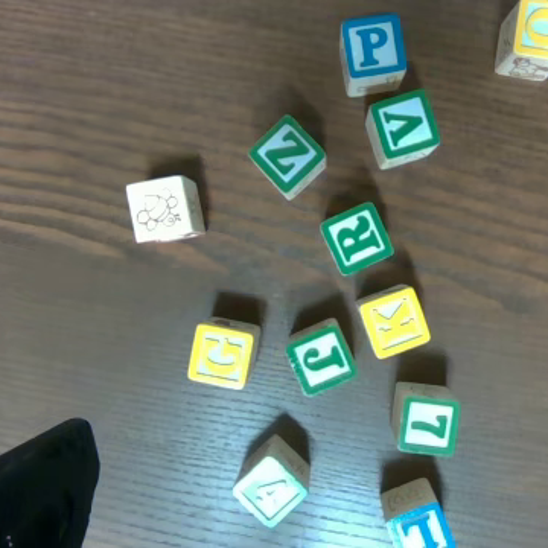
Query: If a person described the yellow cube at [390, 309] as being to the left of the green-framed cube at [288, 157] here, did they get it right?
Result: no
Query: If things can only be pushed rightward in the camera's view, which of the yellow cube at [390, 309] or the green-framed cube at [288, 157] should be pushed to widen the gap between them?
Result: the yellow cube
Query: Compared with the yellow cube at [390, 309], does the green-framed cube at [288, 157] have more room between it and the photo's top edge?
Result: no
